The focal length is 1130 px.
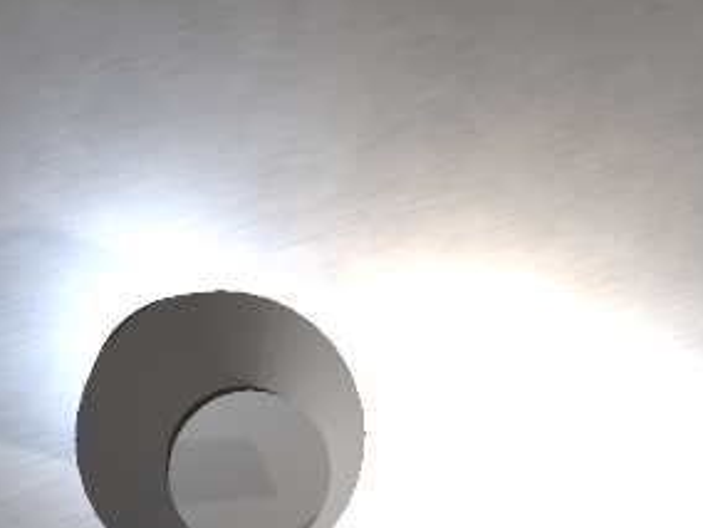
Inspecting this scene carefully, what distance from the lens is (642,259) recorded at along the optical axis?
42.6 centimetres

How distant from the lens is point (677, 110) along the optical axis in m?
0.43

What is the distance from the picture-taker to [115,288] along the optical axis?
38.6 centimetres

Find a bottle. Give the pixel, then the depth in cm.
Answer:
(226,442), 20.5 cm

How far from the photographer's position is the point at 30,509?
0.38 m

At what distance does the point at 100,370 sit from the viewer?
0.25 m

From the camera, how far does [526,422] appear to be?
0.41 meters
